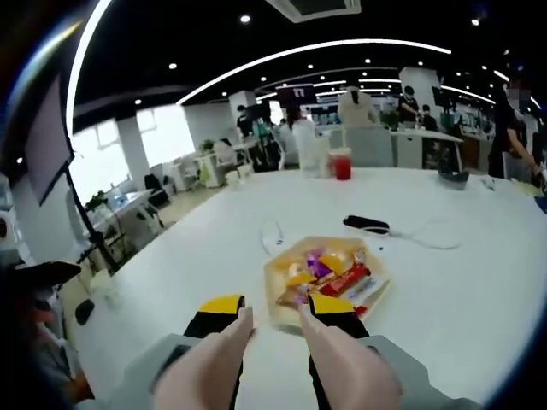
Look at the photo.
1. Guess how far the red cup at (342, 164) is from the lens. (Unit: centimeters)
66.4 cm
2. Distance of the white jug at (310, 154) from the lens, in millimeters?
745 mm
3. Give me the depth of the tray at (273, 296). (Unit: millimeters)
269 mm
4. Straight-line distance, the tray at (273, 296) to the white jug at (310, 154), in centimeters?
63.1 cm
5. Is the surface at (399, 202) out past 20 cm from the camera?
yes
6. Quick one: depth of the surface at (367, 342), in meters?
0.054 m
